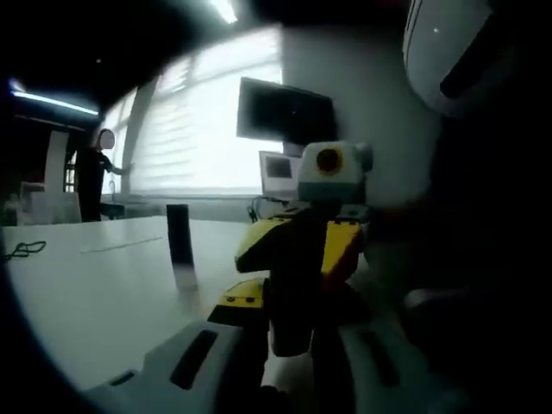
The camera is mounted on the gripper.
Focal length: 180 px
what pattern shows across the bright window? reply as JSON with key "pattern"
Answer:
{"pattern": "horizontal stripes"}
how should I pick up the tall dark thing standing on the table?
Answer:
Close on its sides gently and lift straight up so it doesn't tip over.
distance camera the separate tall dark cylinder seen at (180, 235)
Use metres.
Answer:
0.21
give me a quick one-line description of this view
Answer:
A dim indoor view over a white table with yellow, black and white robotic hardware in front, a slim dark upright object beside it, and a person by the windows in the background.
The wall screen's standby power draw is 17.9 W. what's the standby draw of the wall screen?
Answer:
17.9 W
